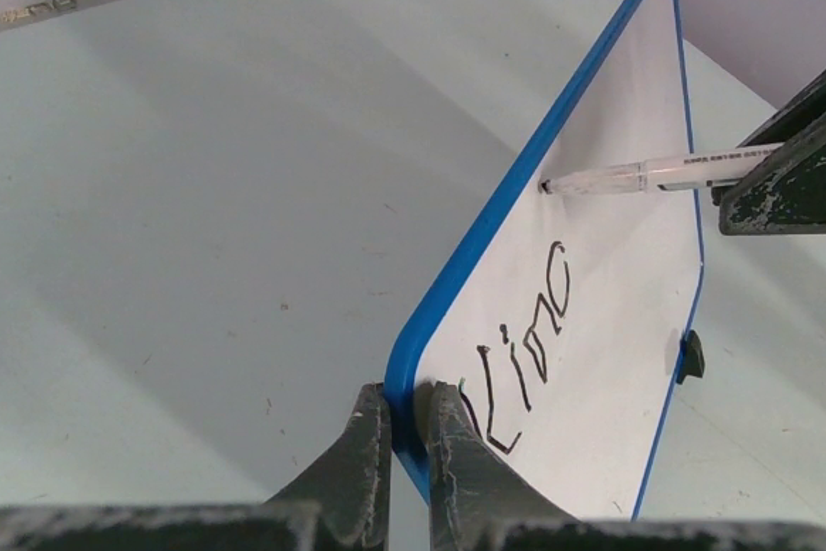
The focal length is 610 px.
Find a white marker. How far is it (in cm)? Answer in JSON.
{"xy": [708, 169], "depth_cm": 17.9}
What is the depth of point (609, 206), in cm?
25.3
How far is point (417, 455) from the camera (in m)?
0.132
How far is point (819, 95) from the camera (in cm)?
16.9
